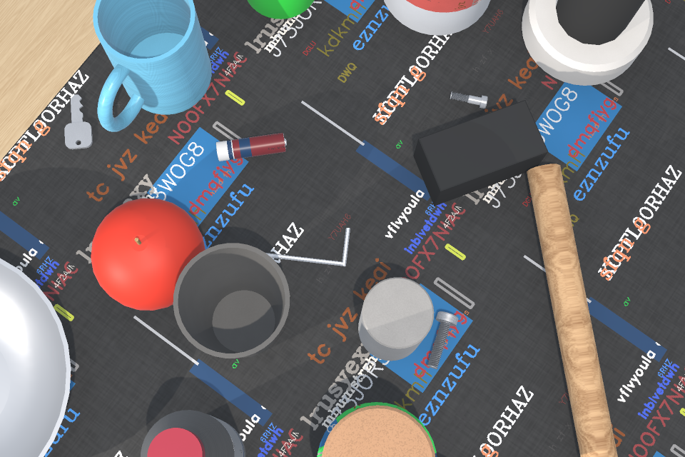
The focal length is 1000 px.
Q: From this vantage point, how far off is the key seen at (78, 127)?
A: approx. 74.4 centimetres
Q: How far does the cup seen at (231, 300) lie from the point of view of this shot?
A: approx. 71.5 centimetres
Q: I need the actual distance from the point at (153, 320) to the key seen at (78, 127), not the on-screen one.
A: approx. 15.6 centimetres
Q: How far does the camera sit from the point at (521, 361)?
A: approx. 71.2 centimetres
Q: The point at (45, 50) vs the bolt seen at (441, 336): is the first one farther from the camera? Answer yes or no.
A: yes
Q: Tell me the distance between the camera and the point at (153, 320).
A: approx. 71.5 centimetres
